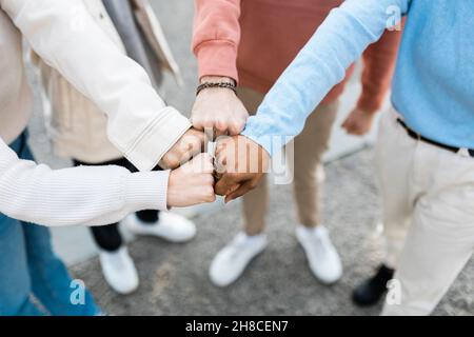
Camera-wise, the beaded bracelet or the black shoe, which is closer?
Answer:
beaded bracelet
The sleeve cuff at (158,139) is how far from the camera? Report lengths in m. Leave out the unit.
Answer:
1.48
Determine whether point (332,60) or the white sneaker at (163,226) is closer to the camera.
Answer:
point (332,60)
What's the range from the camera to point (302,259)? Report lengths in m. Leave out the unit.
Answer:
2.32
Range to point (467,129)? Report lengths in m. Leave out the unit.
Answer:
1.60
